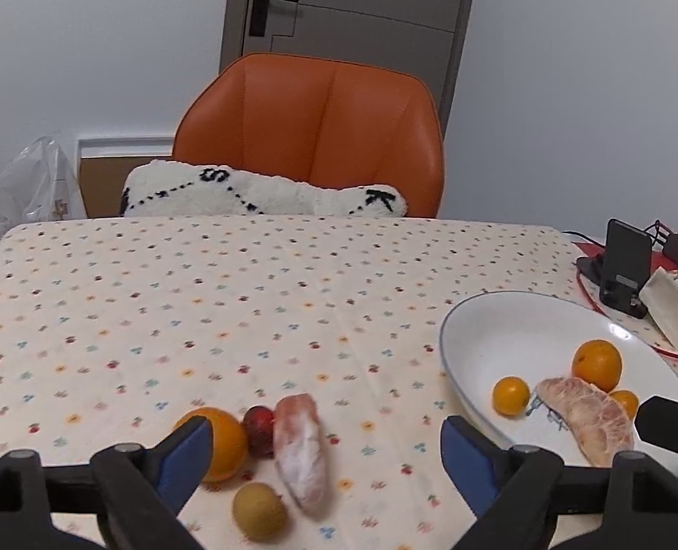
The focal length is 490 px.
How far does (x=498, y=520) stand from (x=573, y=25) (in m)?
1.493

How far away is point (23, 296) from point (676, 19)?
4.332 feet

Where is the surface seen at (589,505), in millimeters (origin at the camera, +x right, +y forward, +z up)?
(54, 85, -48)

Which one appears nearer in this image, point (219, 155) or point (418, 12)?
point (219, 155)

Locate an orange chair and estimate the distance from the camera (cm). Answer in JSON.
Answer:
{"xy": [315, 135], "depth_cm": 87.5}

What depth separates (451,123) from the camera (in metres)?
1.834

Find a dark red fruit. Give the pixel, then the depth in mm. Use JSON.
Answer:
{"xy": [257, 428], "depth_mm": 245}

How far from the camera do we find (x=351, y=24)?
1587 millimetres

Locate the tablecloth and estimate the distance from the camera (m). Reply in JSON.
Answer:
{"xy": [204, 305], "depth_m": 0.377}

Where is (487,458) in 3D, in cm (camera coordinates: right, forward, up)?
(3.6, 10.9, -4.4)

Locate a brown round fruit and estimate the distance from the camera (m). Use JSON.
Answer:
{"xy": [259, 510], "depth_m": 0.200}

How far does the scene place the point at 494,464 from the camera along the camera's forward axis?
0.105 m

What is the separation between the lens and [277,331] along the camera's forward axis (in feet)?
1.186

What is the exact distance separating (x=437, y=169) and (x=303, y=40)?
3.527 feet

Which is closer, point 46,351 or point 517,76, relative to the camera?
point 46,351

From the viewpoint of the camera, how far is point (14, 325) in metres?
0.311

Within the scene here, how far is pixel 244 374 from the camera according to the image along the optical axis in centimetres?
31.5

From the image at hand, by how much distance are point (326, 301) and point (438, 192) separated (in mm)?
435

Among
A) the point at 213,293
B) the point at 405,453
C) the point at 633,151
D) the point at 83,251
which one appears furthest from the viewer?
the point at 633,151

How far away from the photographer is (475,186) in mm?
1700

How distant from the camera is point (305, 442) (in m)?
0.227
